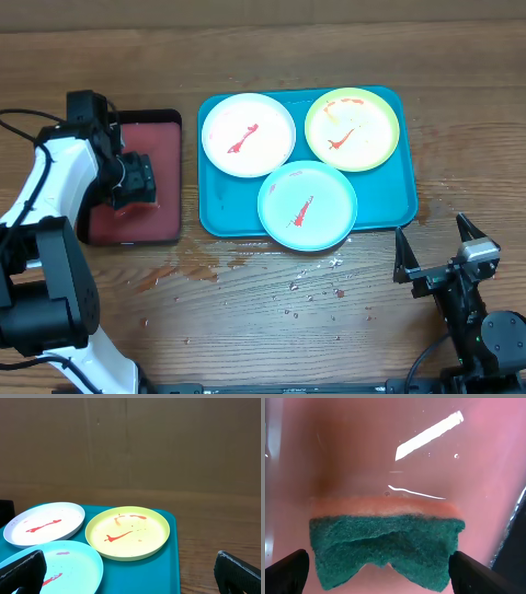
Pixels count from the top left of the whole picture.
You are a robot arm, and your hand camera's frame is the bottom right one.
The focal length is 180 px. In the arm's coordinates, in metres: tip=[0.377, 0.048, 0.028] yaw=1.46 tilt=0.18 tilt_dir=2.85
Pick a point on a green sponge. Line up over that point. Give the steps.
Green sponge: pixel (387, 548)
Going straight down, the gripper lands at: (377, 552)
Error right in the picture ~ 0.006 m
Error up in the picture ~ 0.003 m
Picture right, in the arm's axes = (cos(yaw), sin(yaw)) = (cos(1.46), sin(1.46)) = (0.111, 0.994)
Picture up, in the arm's axes = (-sin(yaw), cos(yaw)) = (-0.994, 0.111)
Move = error right * picture right + error up * picture up = 0.006 * (0.111, 0.994) + 0.003 * (-0.994, 0.111) = (-0.002, 0.006) m
Target = tip + move = (0.377, 0.048) + (-0.002, 0.006) = (0.375, 0.054) m
Length of the move = sqrt((-0.002)**2 + 0.006**2) = 0.006 m
Lined up before moving (within 0.02 m)? 0.006 < 0.02, so yes
